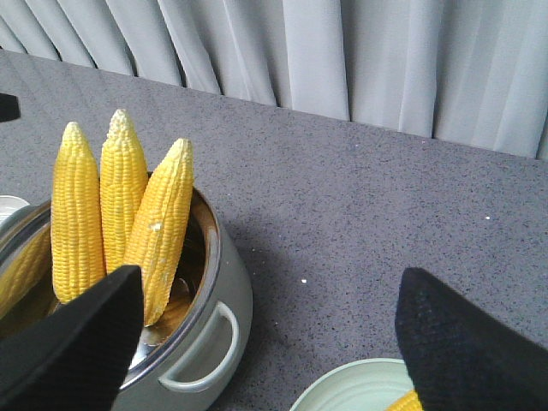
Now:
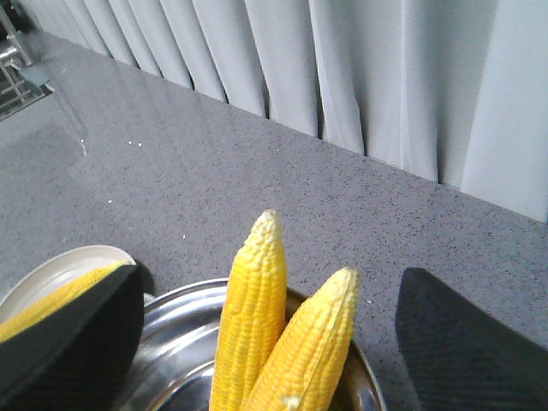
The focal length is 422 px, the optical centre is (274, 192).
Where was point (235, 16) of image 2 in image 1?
out of view
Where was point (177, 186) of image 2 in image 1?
[58, 143]
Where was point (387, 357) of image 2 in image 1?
[242, 224]
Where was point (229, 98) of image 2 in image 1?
[96, 62]
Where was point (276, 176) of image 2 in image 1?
[147, 121]
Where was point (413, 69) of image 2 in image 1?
[233, 12]
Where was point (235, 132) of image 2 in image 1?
[105, 91]
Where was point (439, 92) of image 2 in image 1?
[257, 29]
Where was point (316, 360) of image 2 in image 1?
[168, 197]
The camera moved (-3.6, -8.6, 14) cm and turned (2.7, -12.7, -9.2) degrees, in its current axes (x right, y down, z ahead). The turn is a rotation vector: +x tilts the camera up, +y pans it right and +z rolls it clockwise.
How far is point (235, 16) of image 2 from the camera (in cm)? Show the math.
In image 1: out of view, so can't triangulate
Depth ≈ 67.4 cm
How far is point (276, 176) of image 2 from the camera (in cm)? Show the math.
In image 1: (147, 121)
Lens distortion: small
With the camera's turn undone = (147, 121) rotated by (-2.7, 12.7, 9.2) degrees = (255, 132)
Disparity in y = 132 − 176 = -44 px
Pixels from centre = 132 − 192 = -60 px
Depth = (focal length × move down − pixels from centre × move ahead) / disparity = (422 × (-8.6) − (-60) × 14) / (-44) = (-3629.2 − (-840)) / (-44) = -2789.2 / (-44) = 63.4 cm
